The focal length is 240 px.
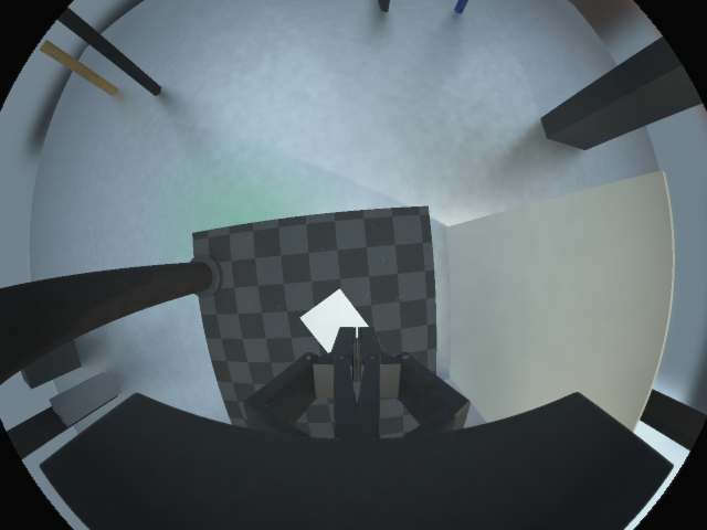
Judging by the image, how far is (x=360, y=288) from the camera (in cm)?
45.2

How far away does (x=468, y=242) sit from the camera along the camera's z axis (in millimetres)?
865

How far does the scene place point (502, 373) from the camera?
2.091ft

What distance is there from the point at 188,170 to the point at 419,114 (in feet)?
4.271

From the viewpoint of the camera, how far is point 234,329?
0.453 metres

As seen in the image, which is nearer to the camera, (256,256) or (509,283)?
(256,256)

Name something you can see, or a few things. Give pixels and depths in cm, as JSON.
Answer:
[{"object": "tile", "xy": [331, 318], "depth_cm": 45.1}]

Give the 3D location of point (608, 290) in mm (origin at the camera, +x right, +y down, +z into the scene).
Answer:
(472, 48, 261)

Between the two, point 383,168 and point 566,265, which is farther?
point 383,168

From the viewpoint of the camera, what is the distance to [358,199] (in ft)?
3.525

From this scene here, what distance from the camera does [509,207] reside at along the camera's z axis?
1085mm

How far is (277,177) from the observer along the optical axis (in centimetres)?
106.4

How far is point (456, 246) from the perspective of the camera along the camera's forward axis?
98.4 cm

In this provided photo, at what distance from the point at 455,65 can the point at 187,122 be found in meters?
1.707

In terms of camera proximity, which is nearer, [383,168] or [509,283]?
[509,283]

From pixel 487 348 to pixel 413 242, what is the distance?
1.939ft

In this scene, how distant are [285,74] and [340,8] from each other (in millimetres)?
812

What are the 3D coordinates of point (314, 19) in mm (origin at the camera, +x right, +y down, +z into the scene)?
(-271, -1696, 1011)
